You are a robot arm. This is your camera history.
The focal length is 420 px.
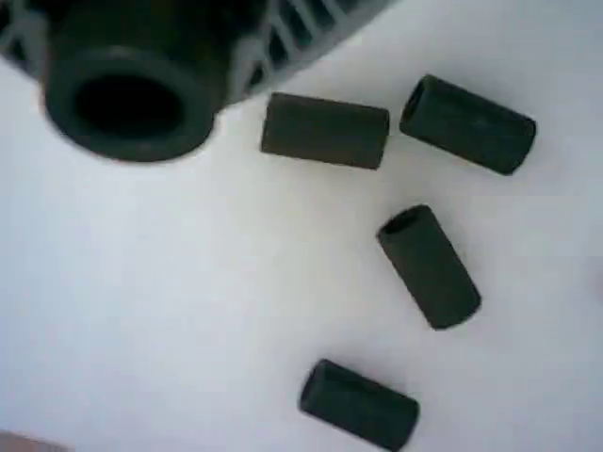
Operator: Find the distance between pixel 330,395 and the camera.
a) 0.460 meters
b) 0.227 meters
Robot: b
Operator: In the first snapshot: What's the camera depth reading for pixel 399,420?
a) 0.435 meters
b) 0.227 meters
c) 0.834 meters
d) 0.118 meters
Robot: b
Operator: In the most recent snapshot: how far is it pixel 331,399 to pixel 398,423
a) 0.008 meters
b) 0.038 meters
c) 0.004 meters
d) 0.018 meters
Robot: b
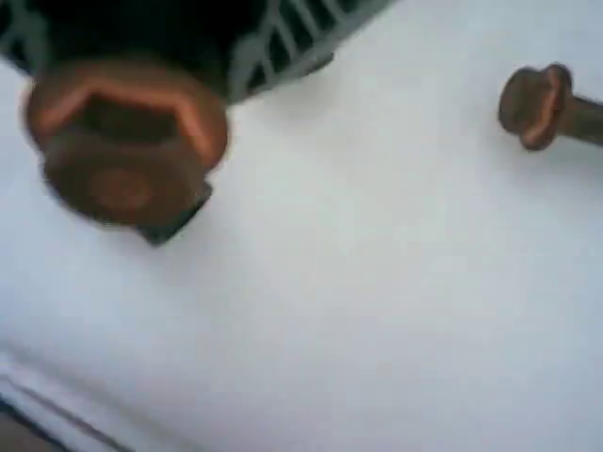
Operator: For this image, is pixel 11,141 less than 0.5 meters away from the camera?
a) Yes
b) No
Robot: a
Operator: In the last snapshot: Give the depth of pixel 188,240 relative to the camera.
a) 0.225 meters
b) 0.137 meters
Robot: a
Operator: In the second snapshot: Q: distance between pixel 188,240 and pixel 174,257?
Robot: 0.012 meters
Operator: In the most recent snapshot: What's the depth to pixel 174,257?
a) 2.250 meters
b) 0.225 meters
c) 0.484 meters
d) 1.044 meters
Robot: b
